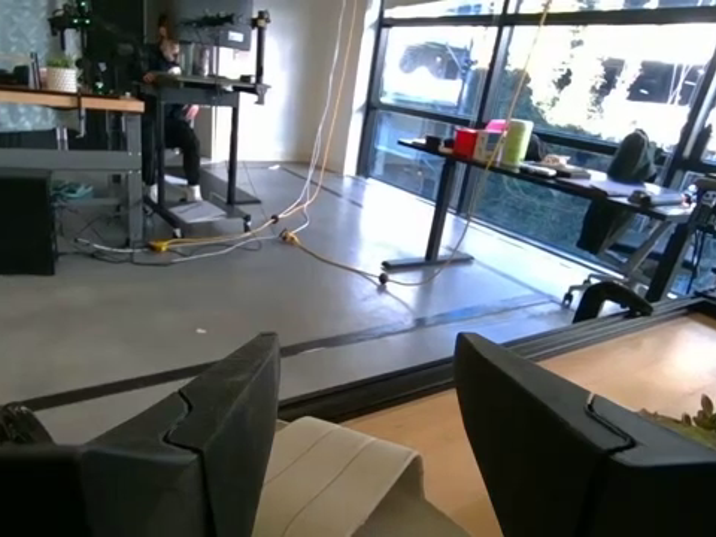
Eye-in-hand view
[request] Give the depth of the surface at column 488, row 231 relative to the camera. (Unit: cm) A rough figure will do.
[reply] 406 centimetres or so.
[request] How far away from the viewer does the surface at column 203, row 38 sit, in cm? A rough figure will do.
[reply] Estimated at 277 centimetres.
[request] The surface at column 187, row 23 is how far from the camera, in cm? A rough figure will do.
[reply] Somewhere near 269 centimetres.
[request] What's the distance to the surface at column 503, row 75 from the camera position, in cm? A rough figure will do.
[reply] About 393 centimetres from the camera.
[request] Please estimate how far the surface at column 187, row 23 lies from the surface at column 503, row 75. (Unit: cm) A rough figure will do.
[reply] Around 246 centimetres, point to point.
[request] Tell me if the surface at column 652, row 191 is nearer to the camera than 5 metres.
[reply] yep
